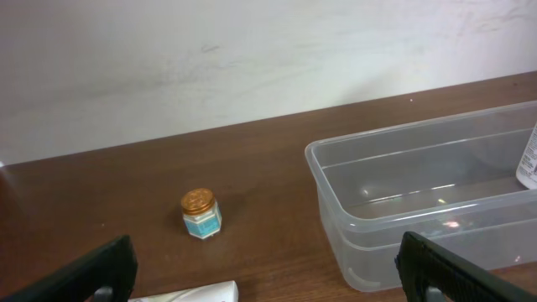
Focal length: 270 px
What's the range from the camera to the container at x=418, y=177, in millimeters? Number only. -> 338
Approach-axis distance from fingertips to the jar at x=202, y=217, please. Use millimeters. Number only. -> 178
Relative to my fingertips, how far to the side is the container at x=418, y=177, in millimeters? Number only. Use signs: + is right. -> +186
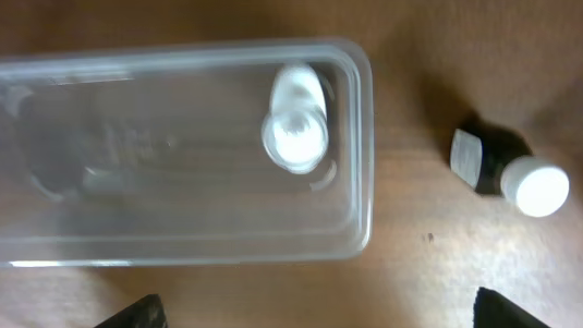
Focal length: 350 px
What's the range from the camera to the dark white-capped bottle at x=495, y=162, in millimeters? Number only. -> 227
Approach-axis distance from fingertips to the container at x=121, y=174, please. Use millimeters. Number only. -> 227
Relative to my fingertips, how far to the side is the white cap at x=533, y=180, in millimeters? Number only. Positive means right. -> +127
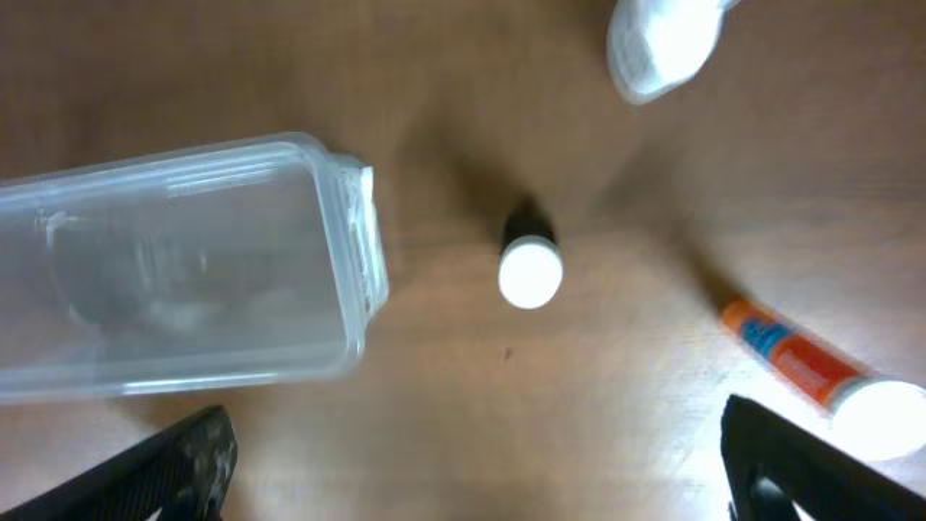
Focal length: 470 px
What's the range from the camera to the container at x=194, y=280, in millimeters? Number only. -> 381
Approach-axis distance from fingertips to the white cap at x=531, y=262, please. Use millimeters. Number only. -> 132
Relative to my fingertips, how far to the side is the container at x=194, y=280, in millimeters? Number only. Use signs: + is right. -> -217
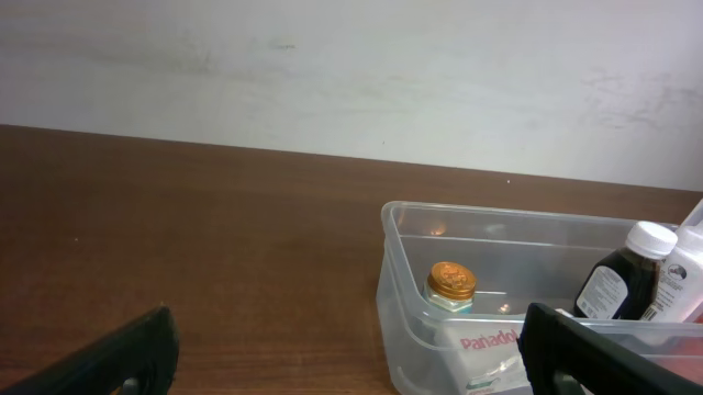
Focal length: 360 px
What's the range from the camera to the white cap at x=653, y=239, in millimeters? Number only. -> 295
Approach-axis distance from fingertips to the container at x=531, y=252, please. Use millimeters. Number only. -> 220
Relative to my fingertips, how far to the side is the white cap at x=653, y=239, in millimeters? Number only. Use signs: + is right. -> +252
